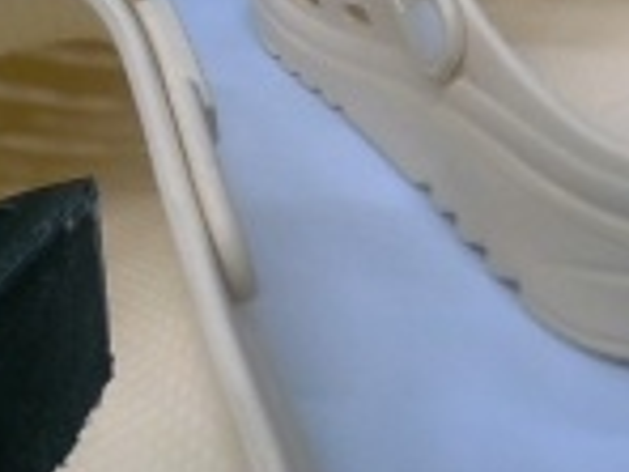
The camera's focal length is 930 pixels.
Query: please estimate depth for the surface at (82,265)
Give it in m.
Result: 0.094 m.
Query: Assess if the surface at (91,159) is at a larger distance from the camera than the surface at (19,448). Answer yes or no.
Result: Yes.
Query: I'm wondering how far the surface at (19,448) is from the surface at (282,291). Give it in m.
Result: It comes to 0.161 m.
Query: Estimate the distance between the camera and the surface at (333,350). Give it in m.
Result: I'd estimate 0.222 m.
